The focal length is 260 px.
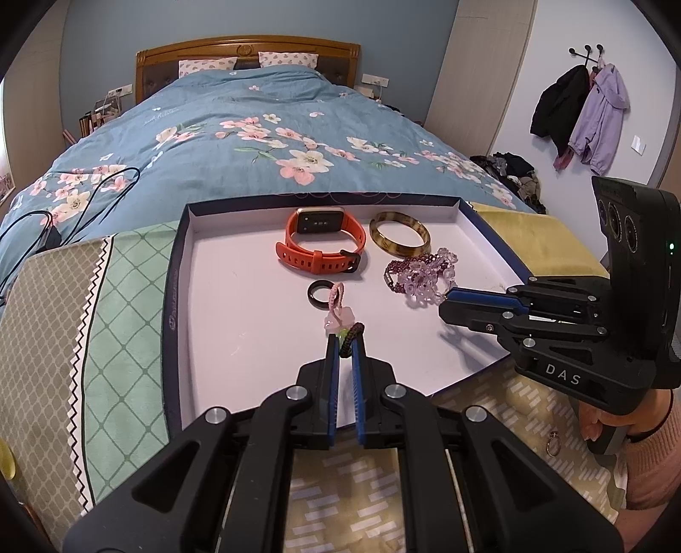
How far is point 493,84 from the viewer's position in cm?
140.9

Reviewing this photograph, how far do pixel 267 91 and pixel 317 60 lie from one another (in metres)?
0.683

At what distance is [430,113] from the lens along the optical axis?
7.162 ft

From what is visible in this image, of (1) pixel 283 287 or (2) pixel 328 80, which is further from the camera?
(2) pixel 328 80

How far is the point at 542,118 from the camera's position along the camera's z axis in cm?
105.5

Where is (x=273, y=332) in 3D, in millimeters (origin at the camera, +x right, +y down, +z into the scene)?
(-45, 37, 160)

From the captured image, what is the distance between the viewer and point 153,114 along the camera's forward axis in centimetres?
68.9

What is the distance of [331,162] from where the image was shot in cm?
51.8

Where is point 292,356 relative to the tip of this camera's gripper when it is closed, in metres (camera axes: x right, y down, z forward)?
(-0.031, 0.015, 0.020)

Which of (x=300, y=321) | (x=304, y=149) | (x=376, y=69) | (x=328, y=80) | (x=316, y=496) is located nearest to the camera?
(x=316, y=496)

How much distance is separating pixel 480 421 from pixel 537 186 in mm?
1892

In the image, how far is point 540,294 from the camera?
140mm

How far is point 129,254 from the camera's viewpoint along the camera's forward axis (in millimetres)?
173

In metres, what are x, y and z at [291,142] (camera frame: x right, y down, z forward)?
(-0.119, -0.304, 0.544)

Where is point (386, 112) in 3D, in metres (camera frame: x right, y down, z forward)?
(0.224, -0.845, 1.168)

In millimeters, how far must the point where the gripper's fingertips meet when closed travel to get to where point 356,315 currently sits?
51

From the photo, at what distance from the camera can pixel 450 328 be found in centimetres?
18.7

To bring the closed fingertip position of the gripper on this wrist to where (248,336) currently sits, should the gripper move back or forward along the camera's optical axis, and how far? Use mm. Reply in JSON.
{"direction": "forward", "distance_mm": 23}

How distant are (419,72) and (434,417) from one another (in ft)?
9.041

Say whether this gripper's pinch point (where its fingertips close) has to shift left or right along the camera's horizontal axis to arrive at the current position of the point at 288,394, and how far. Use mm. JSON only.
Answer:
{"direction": "left", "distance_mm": 18}

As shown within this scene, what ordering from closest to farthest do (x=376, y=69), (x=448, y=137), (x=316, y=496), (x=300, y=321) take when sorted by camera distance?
(x=316, y=496) → (x=300, y=321) → (x=376, y=69) → (x=448, y=137)

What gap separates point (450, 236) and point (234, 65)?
2.026m

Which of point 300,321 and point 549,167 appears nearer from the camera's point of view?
point 300,321

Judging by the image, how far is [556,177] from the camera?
1.188 m

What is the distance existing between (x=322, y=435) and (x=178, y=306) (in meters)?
0.127

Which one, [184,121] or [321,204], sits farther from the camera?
[184,121]

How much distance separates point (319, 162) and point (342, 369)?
45.6cm
